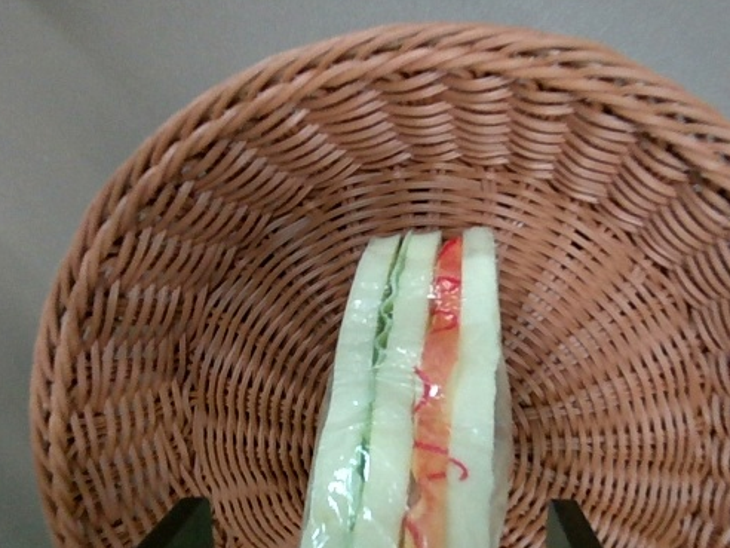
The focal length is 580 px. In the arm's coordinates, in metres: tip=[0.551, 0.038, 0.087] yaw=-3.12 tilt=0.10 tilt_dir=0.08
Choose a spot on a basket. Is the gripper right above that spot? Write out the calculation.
Basket: at (701, 397)
Spot straight below the gripper: (384, 508)
Offset right in the image ≈ 0.114 m
Offset up in the image ≈ 0.012 m
Image right, in the arm's axes = (cos(yaw), sin(yaw)) = (cos(-3.12), sin(-3.12)) = (-1.000, -0.022)
Image up, in the arm's axes = (-sin(yaw), cos(yaw)) = (0.022, -1.000)
Move = offset right × image right + offset up × image up = 0.114 × (-1.000, -0.022) + 0.012 × (0.022, -1.000) = (-0.114, -0.015) m
New position = tip + move = (0.551, 0.038) + (-0.114, -0.015) = (0.437, 0.023) m
Distance to move = √((-0.114)² + (-0.015)²) = 0.115 m
Lined up (within 0.02 m)? 0.115 ≥ 0.02, so no
